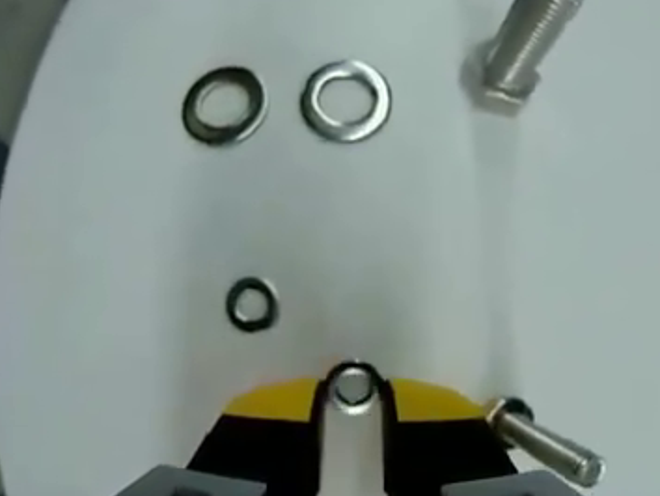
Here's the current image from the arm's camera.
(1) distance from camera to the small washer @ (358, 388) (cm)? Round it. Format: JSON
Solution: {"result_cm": 13}
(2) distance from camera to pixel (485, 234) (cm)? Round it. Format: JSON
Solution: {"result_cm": 14}
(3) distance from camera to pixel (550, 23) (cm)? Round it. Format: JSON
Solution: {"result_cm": 9}
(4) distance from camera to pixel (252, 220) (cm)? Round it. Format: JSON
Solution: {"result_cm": 14}
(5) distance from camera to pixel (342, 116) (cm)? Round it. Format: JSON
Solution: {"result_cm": 14}
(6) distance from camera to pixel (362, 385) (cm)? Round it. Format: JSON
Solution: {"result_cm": 13}
